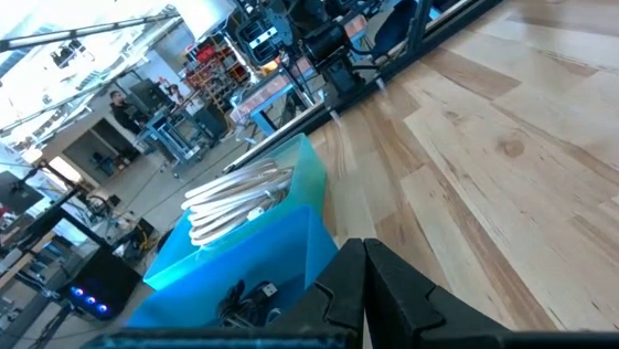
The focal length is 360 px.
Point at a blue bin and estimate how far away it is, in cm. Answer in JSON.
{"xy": [283, 256], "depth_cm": 38.8}
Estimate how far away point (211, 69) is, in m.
5.07
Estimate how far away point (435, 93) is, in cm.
54.3
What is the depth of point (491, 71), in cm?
48.4
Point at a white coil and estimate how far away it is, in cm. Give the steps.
Location: (251, 189)
Edges: (189, 221), (291, 176)
Apparent span = sqrt((291 - 189)^2 + (221 - 176)^2) = 111 px
True span: about 14.4 cm
Depth = focal length * true span / apparent span = 360 * 14.4 / 111 = 46.7 cm
